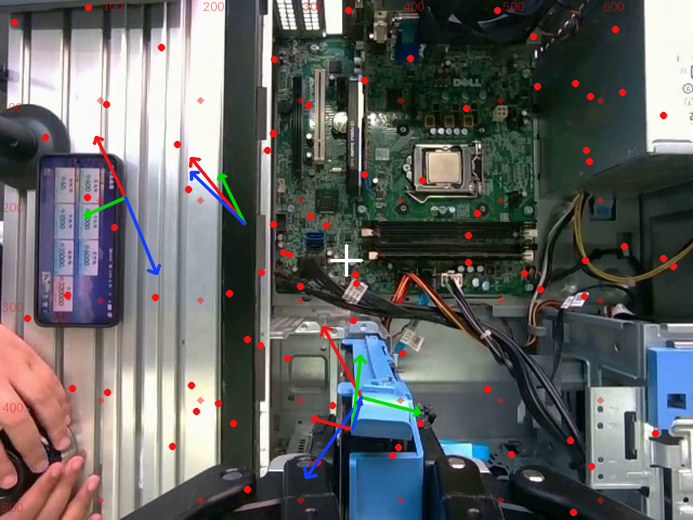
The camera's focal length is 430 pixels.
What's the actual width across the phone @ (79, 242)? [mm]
81 millimetres
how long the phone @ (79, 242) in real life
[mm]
165 millimetres
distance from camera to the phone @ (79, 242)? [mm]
406 millimetres
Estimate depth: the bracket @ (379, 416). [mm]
114 millimetres
